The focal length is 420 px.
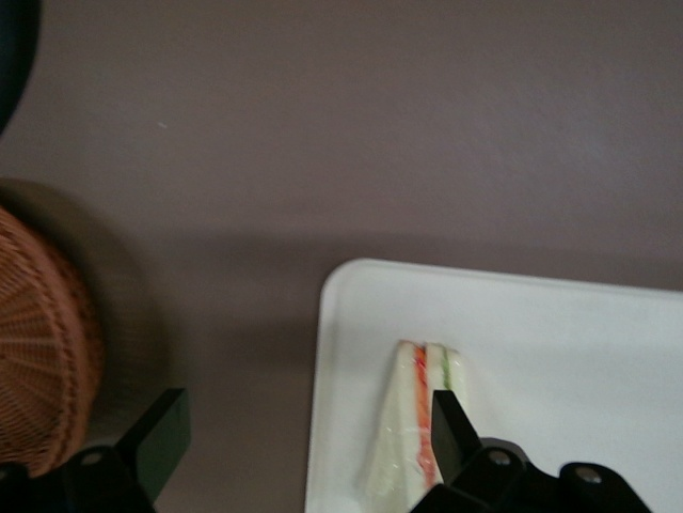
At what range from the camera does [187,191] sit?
324mm

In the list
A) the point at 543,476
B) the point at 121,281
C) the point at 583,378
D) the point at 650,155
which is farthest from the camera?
the point at 121,281

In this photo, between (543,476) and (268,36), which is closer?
(543,476)

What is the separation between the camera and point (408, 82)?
0.291m

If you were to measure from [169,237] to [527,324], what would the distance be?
0.935ft

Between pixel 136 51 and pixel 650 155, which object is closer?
pixel 650 155

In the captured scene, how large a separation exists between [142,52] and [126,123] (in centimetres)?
5.4

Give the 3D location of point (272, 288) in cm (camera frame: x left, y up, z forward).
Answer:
(5.7, -2.1, 32.8)

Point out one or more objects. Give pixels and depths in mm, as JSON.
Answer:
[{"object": "tray", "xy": [555, 353], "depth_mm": 304}, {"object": "sandwich", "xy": [412, 428], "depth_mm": 309}]

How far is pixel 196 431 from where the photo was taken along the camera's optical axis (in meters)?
0.358

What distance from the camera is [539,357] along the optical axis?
0.306m

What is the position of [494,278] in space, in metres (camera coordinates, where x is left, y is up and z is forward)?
(-0.109, -0.012, 0.301)

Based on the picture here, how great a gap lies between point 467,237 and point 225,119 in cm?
20.1

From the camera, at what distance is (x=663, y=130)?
27.4cm

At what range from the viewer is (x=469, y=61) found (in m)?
0.283

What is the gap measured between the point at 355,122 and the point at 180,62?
140 millimetres

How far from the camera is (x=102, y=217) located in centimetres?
33.6

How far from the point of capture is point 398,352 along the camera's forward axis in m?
0.318
